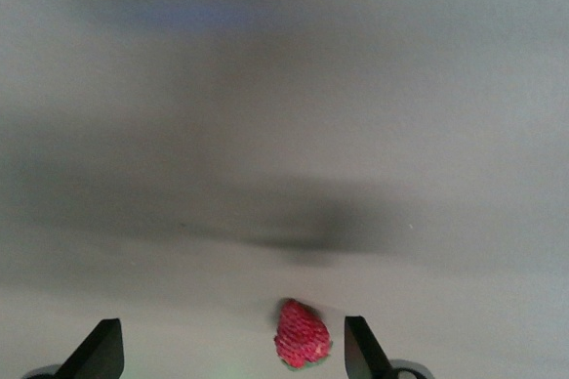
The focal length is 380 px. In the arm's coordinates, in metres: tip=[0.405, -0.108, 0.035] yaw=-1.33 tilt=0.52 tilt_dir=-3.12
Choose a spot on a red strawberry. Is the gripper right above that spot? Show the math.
Red strawberry: pixel (303, 338)
Going straight down, the gripper lands at: (247, 251)
Error right in the image ~ 0.031 m
Error up in the image ~ -0.041 m
Image right, in the arm's axes = (cos(yaw), sin(yaw)) = (cos(-1.33), sin(-1.33)) = (0.238, -0.971)
Image up, in the arm's axes = (-sin(yaw), cos(yaw)) = (0.971, 0.238)
Move = error right * image right + error up * image up = 0.031 * (0.238, -0.971) + (-0.041) * (0.971, 0.238) = (-0.032, -0.040) m
New position = tip + move = (0.405, -0.108) + (-0.032, -0.040) = (0.373, -0.148) m
Length of the move = sqrt((-0.032)**2 + (-0.040)**2) = 0.051 m
Lined up (within 0.02 m)? 0.051 >= 0.02, so no
